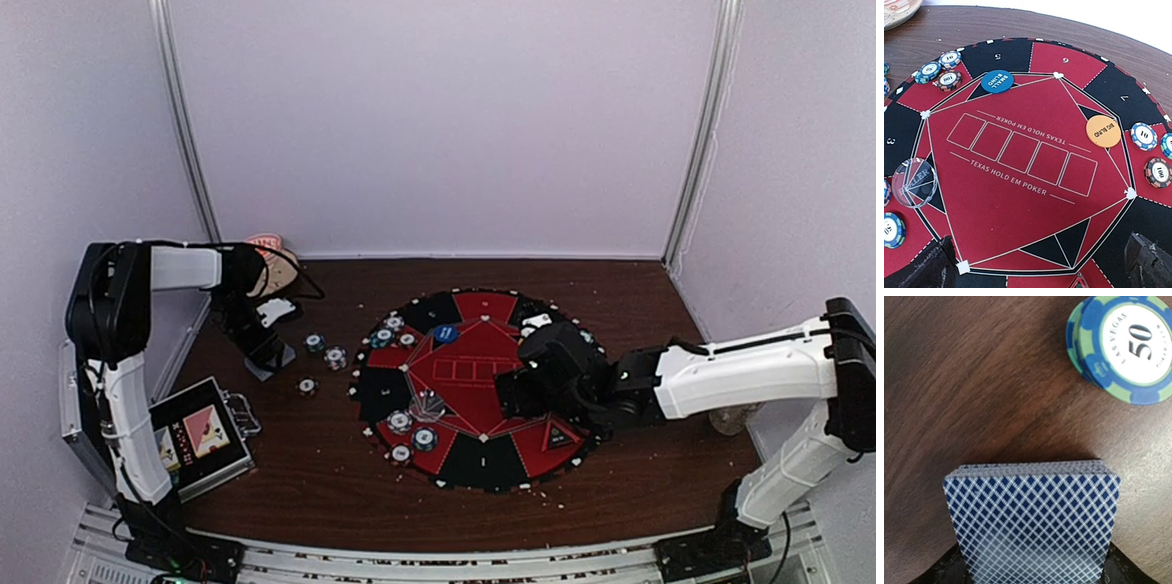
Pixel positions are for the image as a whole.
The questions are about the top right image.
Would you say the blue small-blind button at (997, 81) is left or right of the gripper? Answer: left
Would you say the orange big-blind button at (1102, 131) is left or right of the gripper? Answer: right
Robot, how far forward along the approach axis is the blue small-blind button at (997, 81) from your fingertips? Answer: 237 mm
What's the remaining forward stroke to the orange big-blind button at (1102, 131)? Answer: 177 mm
